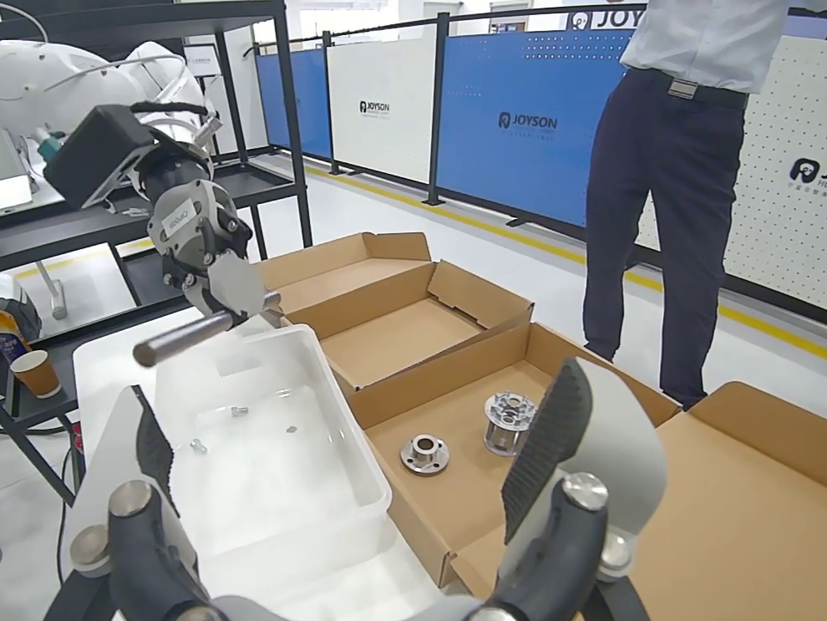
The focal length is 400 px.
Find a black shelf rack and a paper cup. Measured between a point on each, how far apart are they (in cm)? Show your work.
Black shelf rack: pixel (51, 230), depth ≈ 79.5 cm
Paper cup: pixel (32, 368), depth ≈ 87.2 cm
Difference in the image plane ≈ 30.4 cm
Depth difference = 87.2 − 79.5 = 7.7 cm
Total distance = √(difference in the image plane² + depth difference²) = √(30.4² + 7.7²) = 31.4 cm
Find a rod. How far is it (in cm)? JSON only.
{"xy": [225, 322], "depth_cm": 31.8}
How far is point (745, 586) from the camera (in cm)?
28.6
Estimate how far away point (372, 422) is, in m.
0.523
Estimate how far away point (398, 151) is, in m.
3.000
